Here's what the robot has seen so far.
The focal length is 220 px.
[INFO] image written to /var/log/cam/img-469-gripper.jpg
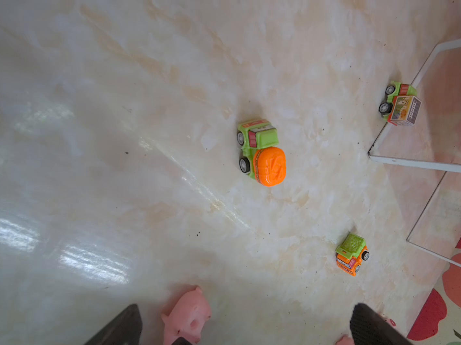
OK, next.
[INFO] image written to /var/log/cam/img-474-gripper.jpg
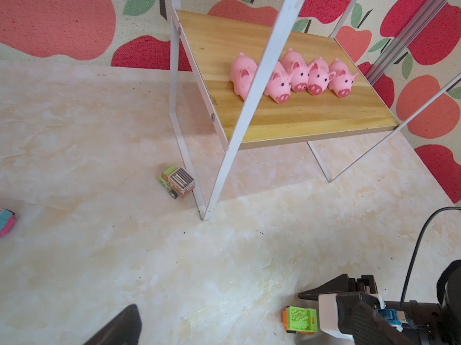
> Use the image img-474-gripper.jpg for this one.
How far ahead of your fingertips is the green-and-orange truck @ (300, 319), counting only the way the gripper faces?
12.0 centimetres or so.
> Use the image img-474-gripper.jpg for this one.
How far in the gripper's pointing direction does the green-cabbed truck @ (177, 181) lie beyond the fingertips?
21.8 centimetres more.
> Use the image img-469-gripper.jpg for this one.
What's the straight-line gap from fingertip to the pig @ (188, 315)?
About 11.1 centimetres.
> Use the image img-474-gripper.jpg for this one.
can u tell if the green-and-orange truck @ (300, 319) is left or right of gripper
I'd say right.
